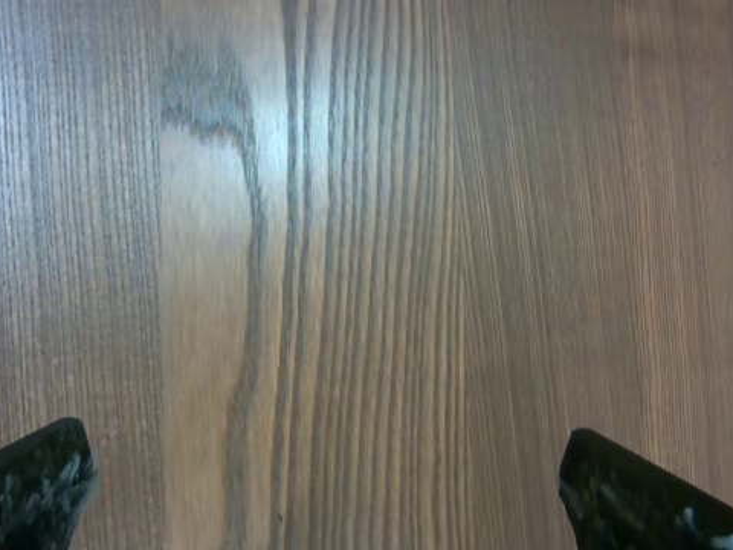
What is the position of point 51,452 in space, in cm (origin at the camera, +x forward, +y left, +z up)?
(7.9, 5.3, -3.0)

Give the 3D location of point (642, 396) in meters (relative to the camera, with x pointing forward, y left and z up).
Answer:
(0.305, -0.163, -0.072)

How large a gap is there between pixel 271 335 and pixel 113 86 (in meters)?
0.134

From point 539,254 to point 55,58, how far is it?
26.2cm

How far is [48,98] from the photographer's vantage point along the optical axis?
0.676ft

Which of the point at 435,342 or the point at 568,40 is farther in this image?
the point at 568,40

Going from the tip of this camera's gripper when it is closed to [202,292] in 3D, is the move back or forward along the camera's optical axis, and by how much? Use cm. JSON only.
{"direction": "forward", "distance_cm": 12.7}

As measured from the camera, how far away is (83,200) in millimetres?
208

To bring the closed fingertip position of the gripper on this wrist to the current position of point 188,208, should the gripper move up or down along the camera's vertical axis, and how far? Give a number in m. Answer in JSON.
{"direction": "up", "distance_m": 0.065}

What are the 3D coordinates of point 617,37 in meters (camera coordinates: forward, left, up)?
(0.323, -0.158, 0.150)

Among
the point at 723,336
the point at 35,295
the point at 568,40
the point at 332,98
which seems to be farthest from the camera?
the point at 723,336

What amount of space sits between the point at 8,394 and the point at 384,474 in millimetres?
172

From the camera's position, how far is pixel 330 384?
239 mm

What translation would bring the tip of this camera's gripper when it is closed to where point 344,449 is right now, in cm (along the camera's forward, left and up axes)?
(14.4, 0.4, -5.1)

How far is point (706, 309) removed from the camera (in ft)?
1.078

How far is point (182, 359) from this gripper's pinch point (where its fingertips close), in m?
0.144

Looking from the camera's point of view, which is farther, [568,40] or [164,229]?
[568,40]

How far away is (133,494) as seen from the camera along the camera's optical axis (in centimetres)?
20.5

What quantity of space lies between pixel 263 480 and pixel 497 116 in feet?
0.750

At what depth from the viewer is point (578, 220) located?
0.981ft

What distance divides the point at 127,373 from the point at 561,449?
231mm

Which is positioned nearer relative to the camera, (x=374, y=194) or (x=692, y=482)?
(x=374, y=194)

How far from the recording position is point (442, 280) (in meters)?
0.265

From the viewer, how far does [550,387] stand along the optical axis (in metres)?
0.283

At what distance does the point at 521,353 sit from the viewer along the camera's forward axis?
278 mm

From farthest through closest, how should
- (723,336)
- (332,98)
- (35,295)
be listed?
(723,336) > (332,98) > (35,295)

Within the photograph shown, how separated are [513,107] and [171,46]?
0.615 feet
